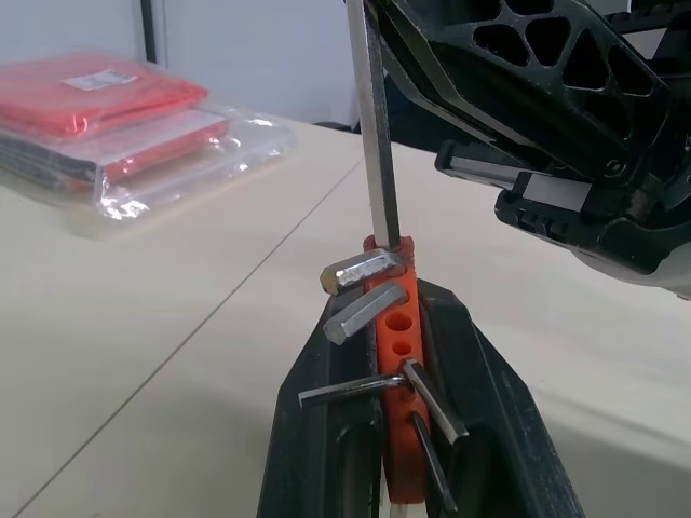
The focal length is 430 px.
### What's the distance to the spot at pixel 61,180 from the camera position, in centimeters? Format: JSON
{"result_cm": 32.9}

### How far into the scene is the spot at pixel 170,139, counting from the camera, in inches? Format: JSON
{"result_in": 14.5}

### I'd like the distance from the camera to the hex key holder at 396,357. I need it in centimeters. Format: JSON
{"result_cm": 6.8}

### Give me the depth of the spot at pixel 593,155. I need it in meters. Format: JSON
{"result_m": 0.084}

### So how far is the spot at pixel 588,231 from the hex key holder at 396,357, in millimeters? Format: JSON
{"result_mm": 55}

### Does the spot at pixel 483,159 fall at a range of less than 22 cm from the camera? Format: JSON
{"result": true}

